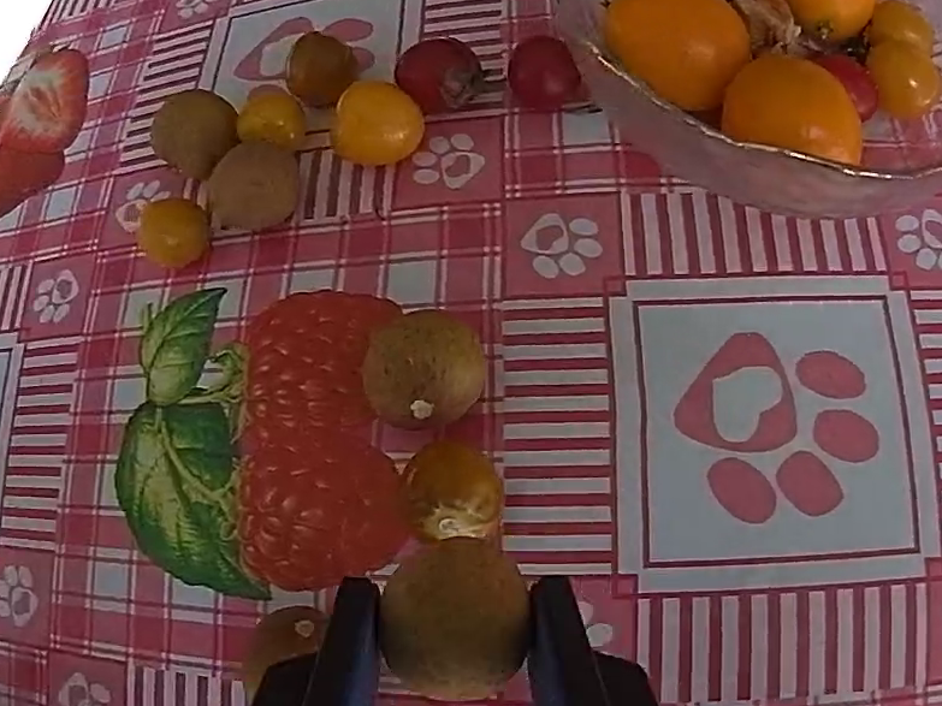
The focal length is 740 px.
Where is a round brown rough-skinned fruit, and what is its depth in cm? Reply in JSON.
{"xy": [457, 595], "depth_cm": 10.8}
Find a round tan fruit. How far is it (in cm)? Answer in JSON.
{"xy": [197, 124], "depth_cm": 18.9}
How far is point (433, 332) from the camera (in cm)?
15.4
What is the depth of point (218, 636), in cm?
17.1
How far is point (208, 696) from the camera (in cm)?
16.7
